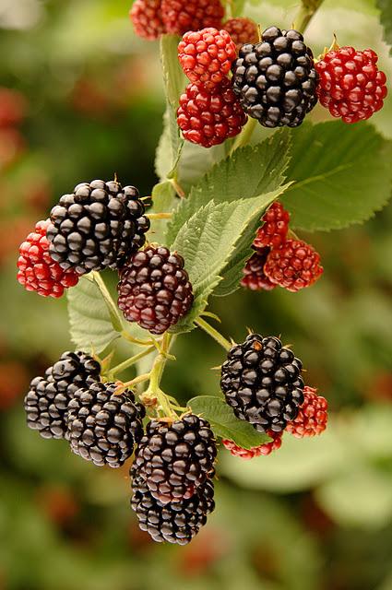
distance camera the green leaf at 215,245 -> 0.276 m.
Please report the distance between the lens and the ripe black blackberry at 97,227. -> I'd say 0.276 m.
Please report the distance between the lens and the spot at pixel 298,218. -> Somewhere near 0.352 m.
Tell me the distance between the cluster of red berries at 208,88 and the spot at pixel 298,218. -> roughly 0.072 m
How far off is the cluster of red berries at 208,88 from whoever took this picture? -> Approximately 0.292 m.
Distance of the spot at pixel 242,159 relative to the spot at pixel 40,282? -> The distance is about 0.062 m.
